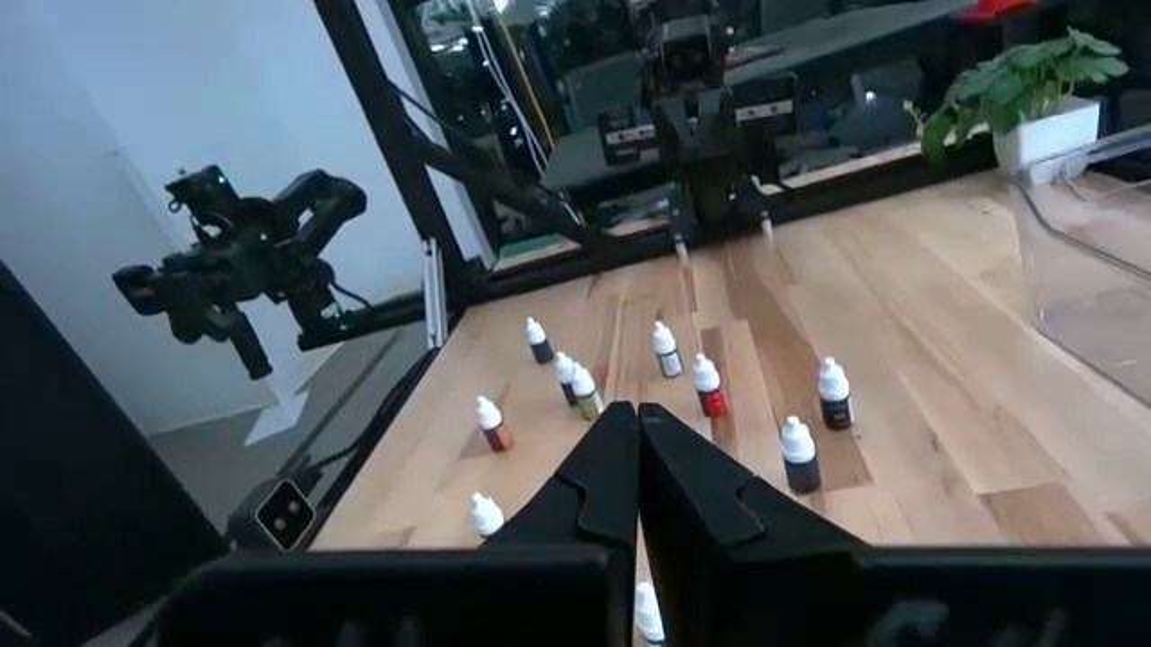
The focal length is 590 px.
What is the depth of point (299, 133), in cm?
275.9
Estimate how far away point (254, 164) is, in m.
2.612
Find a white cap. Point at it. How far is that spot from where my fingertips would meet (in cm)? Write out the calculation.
Where the fingertips would meet: pixel (643, 427), depth ≈ 10.9 cm
White cap: pixel (797, 434), depth ≈ 32.9 cm
Ahead = object depth − fingertip depth = 32.9 − 10.9 = 22.0 cm
Right of the fingertips ≈ 10.8 cm
Down from the fingertips ≈ 4.1 cm
Distance = √(ahead² + right² + down²) = √(22.0² + 10.8² + 4.1²) = 24.8 cm
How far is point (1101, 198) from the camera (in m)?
0.528
